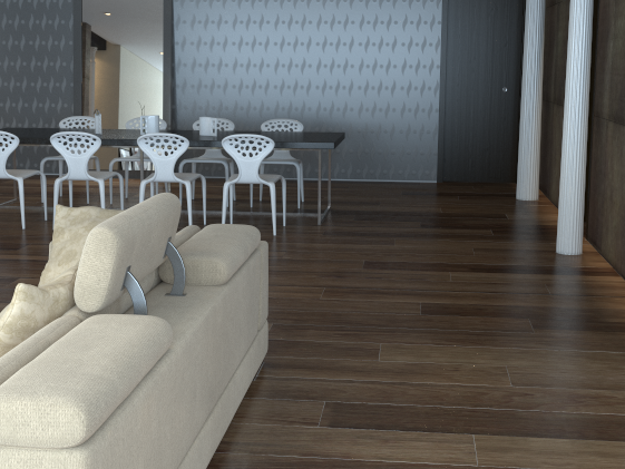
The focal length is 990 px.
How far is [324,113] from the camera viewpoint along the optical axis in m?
11.7

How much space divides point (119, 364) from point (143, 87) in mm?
9735

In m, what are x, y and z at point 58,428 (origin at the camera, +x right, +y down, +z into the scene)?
(-0.54, 0.41, 2.11)

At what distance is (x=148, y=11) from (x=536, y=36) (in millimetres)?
4591

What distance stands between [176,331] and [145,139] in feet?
18.8

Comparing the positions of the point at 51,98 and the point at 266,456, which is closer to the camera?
the point at 266,456

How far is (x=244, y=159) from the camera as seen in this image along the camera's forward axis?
26.3 feet

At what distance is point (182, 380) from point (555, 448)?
153 cm

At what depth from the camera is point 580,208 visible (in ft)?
24.1

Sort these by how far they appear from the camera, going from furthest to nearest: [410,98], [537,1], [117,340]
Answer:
[410,98], [537,1], [117,340]

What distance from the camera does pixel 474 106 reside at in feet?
38.1

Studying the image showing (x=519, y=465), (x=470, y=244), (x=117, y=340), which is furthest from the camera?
(x=470, y=244)

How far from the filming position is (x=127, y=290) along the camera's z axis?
2998 millimetres

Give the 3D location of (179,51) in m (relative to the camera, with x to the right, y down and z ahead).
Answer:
(-1.58, -2.18, 11.78)

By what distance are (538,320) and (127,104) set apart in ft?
24.6

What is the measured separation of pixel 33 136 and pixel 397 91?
4.53m

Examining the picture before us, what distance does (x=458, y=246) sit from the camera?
767 cm

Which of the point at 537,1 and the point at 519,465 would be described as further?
the point at 537,1

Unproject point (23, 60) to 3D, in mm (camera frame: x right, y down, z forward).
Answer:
(-3517, -2119, 12005)

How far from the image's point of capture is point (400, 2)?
11411mm

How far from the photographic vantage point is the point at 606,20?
24.2 feet

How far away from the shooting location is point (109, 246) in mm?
2836

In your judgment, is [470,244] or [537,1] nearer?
[470,244]
